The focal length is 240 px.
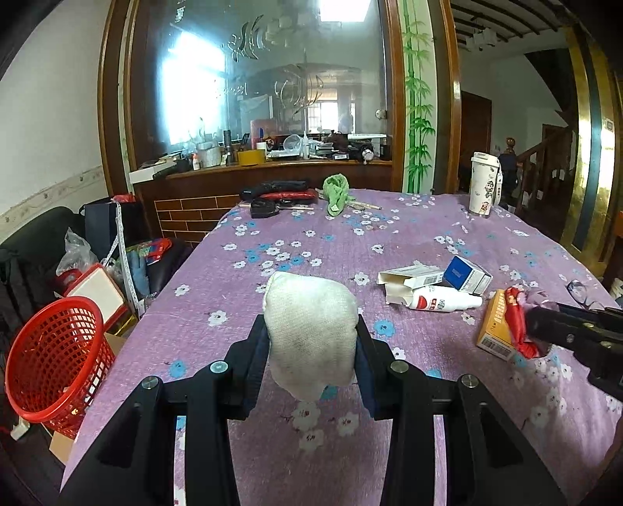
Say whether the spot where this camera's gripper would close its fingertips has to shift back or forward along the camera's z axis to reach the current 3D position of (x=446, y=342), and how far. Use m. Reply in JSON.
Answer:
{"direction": "forward", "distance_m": 0.082}

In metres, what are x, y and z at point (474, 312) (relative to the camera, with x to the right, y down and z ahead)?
(0.207, 0.068, 0.245)

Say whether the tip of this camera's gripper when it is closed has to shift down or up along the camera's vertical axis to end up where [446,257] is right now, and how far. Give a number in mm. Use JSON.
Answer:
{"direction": "up", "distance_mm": 38}

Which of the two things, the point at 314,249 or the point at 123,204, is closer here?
the point at 314,249

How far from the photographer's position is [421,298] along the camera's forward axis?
0.25 meters

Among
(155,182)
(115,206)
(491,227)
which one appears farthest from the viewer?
(155,182)

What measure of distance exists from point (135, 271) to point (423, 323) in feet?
3.08

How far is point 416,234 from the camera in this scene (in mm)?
450

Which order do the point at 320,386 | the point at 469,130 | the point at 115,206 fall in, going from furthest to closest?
the point at 469,130, the point at 115,206, the point at 320,386

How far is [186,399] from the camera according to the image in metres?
0.06

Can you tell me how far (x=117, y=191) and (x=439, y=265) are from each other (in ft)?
4.99

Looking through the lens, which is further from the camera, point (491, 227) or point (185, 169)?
point (185, 169)

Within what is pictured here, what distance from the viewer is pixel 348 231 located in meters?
0.46

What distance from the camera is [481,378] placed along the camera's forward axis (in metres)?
0.17

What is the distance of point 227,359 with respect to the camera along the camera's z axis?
0.08m

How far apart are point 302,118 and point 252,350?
40.15 inches

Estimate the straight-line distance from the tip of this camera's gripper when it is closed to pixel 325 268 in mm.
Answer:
220

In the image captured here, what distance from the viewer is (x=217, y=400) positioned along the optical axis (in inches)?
2.36

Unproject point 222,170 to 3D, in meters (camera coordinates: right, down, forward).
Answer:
(-0.333, -0.339, 0.830)

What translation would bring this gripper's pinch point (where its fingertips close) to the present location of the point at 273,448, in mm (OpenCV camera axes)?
(-27, 105, 3)

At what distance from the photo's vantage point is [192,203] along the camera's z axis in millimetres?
926

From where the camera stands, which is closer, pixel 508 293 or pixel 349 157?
pixel 508 293

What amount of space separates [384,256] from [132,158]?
122.7 centimetres

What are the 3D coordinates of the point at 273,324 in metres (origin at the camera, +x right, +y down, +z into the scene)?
(-0.017, 0.030, 0.104)

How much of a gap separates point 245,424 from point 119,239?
94.6 cm

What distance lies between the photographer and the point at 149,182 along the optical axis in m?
0.92

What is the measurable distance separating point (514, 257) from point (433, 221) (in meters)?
0.22
